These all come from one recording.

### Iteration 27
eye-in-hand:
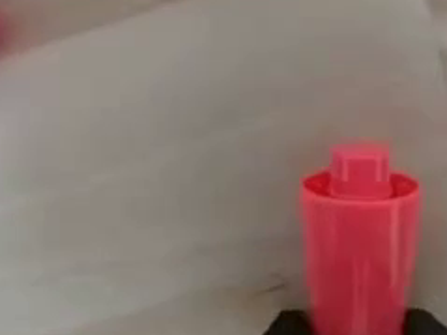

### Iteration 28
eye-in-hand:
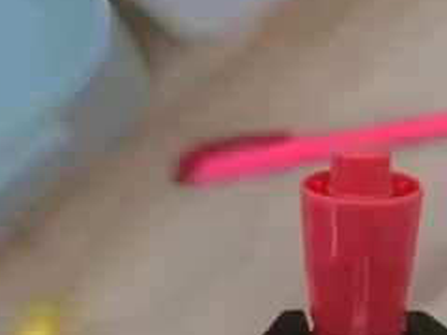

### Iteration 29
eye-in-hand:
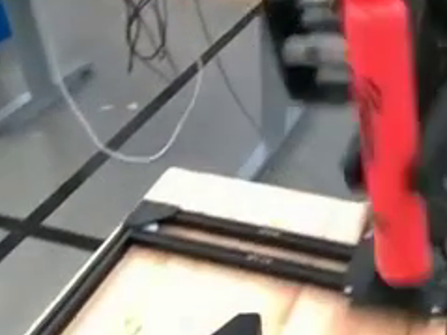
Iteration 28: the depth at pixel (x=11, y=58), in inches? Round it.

About 11 inches

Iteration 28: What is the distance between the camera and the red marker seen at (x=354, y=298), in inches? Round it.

About 3 inches

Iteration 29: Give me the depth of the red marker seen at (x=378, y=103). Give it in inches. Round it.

About 7 inches

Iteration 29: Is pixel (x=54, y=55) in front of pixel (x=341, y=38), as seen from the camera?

No

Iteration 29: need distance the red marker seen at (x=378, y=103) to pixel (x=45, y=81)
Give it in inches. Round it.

About 119 inches

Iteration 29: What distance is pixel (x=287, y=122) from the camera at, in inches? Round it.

About 105 inches

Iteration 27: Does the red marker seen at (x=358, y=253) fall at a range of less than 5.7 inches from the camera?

Yes

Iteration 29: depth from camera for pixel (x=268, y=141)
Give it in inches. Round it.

About 99 inches

